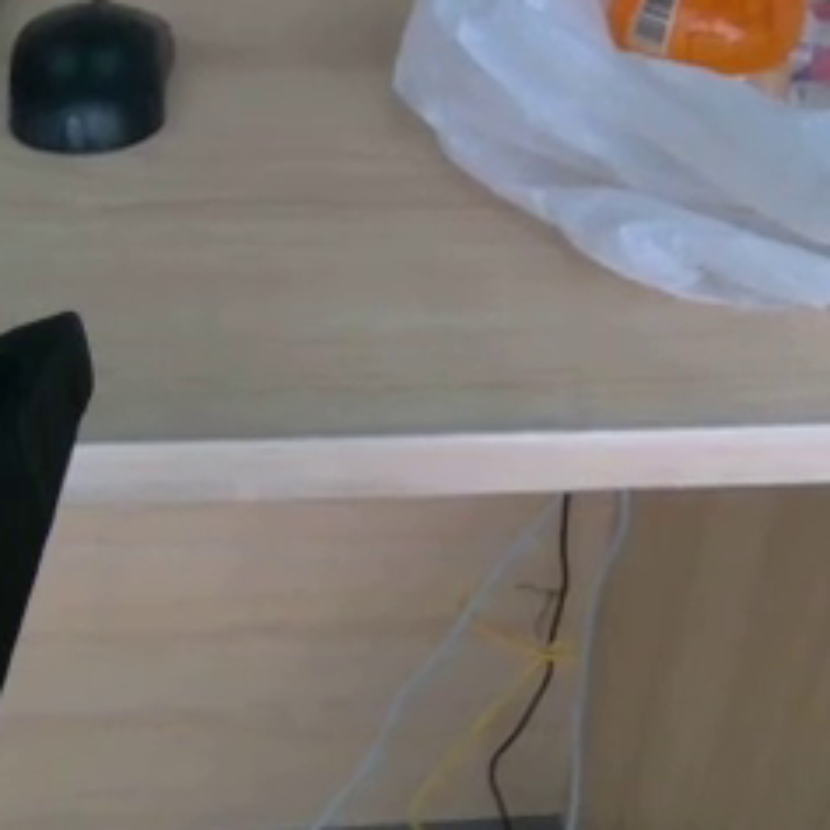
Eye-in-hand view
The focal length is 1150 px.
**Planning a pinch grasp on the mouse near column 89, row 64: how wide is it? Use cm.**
Probably around 5.1cm.

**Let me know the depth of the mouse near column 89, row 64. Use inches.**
Depth: 14.8in.

